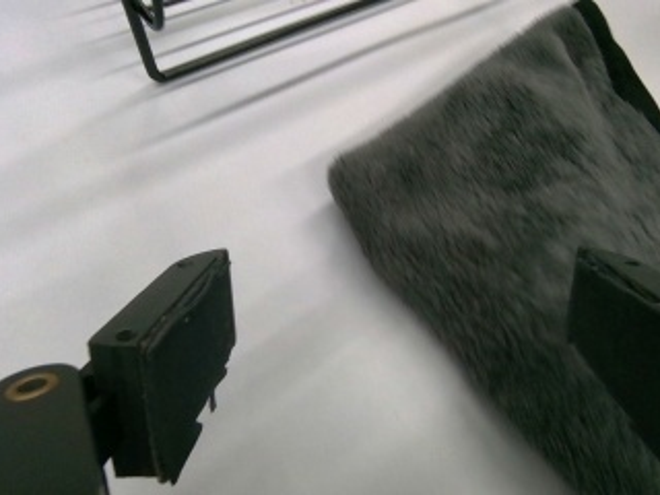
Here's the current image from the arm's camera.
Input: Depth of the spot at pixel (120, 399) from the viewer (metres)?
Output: It's 0.066 m away.
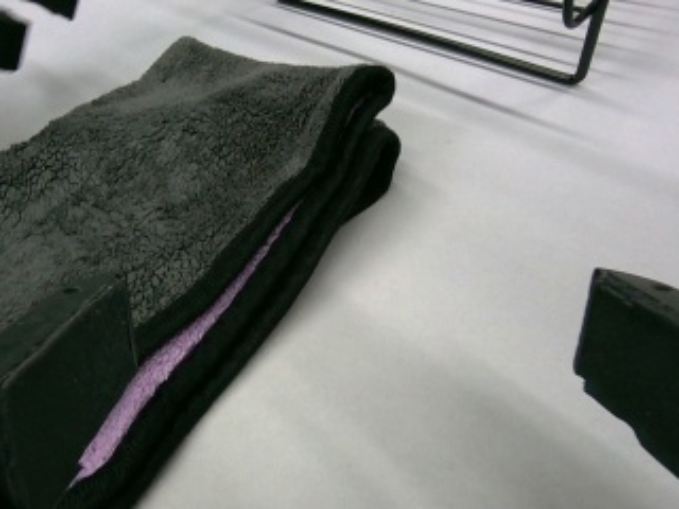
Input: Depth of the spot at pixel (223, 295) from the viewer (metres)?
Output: It's 0.149 m away.
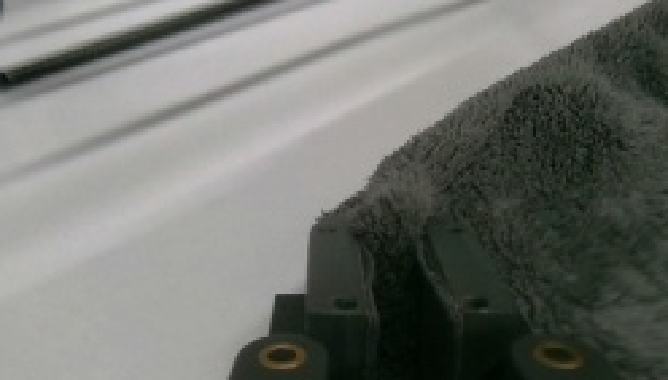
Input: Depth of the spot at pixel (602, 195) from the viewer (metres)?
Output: It's 0.137 m away.
